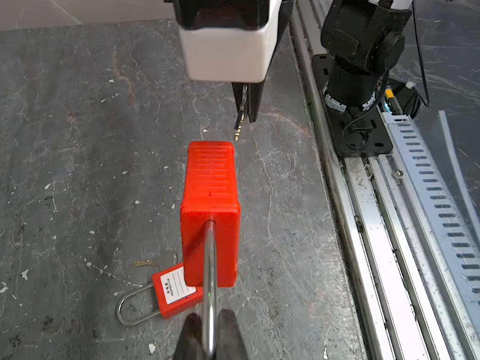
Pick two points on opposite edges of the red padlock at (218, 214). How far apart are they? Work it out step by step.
True size: about 2.0 cm
Edges: (180, 214), (240, 214)
Size in the image = 240 - 180 = 60 px
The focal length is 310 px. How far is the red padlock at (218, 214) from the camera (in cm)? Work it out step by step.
Distance = focal length * true size / size in the image = 310 * 2.0 / 60 = 10.3 cm
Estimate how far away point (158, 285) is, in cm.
30.9
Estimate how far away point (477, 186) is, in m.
0.362
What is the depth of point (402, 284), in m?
0.310
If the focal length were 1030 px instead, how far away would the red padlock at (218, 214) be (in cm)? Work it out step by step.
Distance = focal length * true size / size in the image = 1030 * 2.0 / 60 = 34.3 cm
